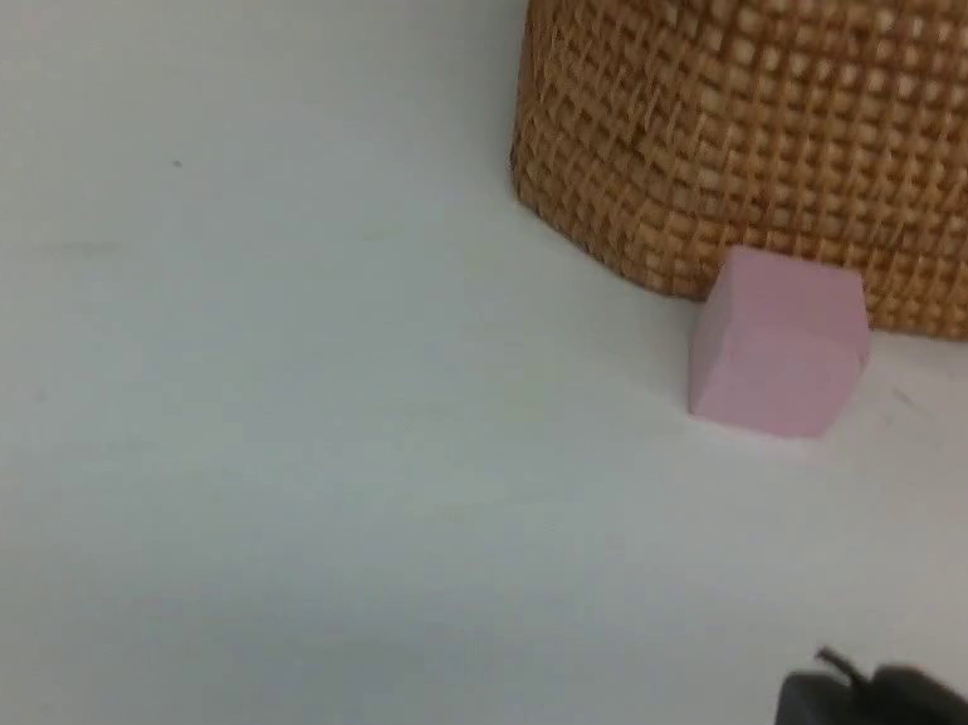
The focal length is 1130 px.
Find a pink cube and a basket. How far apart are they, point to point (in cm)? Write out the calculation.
Pink cube: at (781, 349), depth ≈ 29.0 cm
Basket: at (948, 146), depth ≈ 28.7 cm
Gap in the image plane ≈ 6.5 cm
Depth gap = 29.0 − 28.7 = 0.3 cm
Straight-line distance = √(gap in the image plane² + depth gap²) = √(6.5² + 0.3²) = 6.5 cm
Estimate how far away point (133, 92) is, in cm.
39.6
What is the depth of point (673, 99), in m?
0.29
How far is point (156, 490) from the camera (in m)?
0.28
